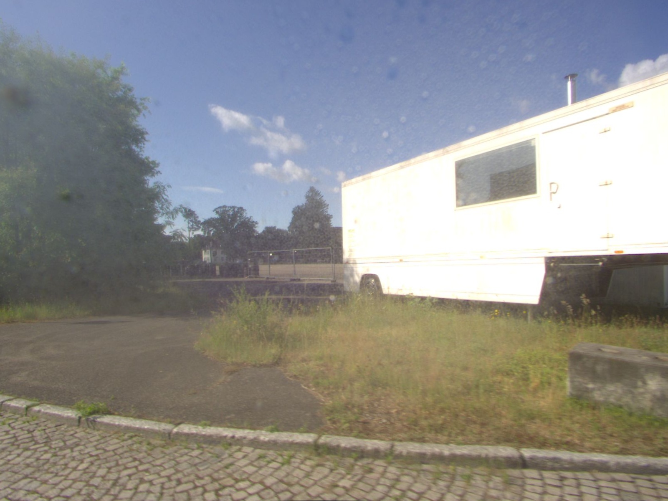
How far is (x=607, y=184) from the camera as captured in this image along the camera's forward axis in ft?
21.5

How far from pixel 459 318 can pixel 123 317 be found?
7.96m

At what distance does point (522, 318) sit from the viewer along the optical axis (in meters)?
8.12

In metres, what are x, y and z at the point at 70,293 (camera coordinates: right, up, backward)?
(-7.74, -1.22, -11.76)

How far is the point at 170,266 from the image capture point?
14046 millimetres

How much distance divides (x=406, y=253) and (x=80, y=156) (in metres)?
9.80

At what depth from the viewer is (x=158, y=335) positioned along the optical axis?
7.65 meters

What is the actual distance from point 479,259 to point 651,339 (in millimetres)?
3128

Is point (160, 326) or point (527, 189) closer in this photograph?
point (160, 326)

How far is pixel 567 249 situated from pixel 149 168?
65.2 feet

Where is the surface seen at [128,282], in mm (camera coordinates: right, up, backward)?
(-6222, -945, -12175)

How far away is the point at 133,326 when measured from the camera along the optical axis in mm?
8671

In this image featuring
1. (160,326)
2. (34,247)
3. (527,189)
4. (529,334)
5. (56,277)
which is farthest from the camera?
(56,277)

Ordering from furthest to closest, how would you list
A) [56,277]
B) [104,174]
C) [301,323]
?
[104,174], [56,277], [301,323]

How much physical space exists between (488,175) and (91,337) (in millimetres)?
9563

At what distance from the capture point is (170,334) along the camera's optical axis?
7.67 m

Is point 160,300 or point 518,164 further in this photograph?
point 160,300

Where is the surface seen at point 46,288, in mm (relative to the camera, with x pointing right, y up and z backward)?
(-8126, -1021, -11270)

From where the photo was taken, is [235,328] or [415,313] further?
[415,313]

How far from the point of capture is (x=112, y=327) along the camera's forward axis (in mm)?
8500

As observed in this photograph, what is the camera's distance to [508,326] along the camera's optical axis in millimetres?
7055

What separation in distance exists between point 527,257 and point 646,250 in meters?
1.80

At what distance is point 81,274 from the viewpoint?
12368 mm
